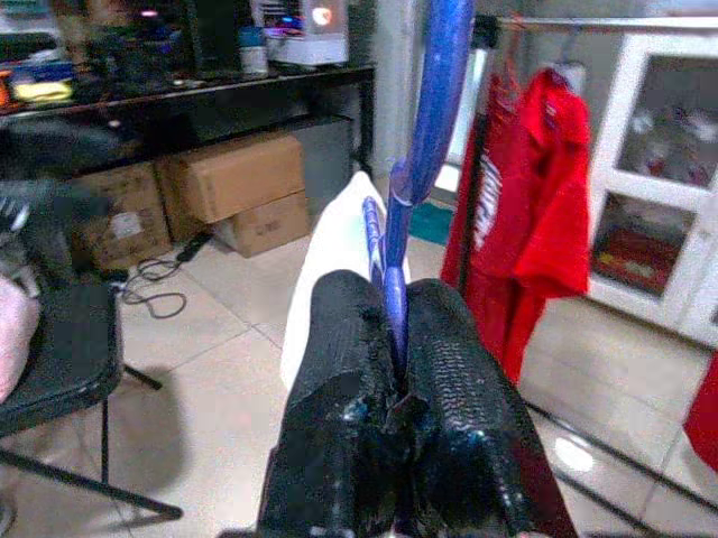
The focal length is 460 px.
depth from camera for the point at (132,499) -> I'd estimate 88.0 cm.
Could you tell me how far apart the point at (397,488) and the point at (157,278) really are? -> Estimated: 174.5 cm.
Order the point at (37,415) and the point at (157,278) by distance to the camera: which is closest? -> The point at (37,415) is closer to the camera.
How far is the point at (624,62) away from the point at (710,258)? -> It's about 56.6 cm.
Could you figure out which of the point at (624,62) and the point at (38,335) is farther away? -> The point at (624,62) is further.
Now find how far the point at (38,335) is from the point at (132,499). -> Looks like 37.5 cm.
What distance separates the point at (710,258) from the camera? -> Approximately 117.7 cm.
